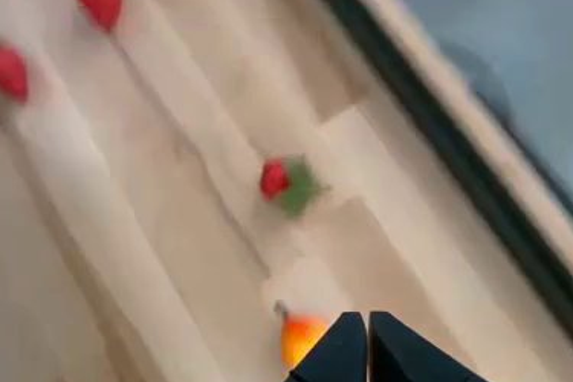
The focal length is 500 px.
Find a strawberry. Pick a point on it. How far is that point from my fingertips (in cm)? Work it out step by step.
Where the fingertips would meet: at (376, 340), depth ≈ 10.9 cm
Strawberry: at (104, 9), depth ≈ 34.7 cm
Ahead = object depth - fingertip depth = 34.7 - 10.9 = 23.8 cm
Right of the fingertips ≈ -16.8 cm
Down from the fingertips ≈ -19.1 cm
Total distance = √(ahead² + right² + down²) = √(23.8² + (-16.8)² + (-19.1)²) = 34.8 cm
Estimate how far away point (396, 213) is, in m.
0.31
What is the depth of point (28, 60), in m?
0.36
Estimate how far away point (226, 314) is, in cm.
31.1
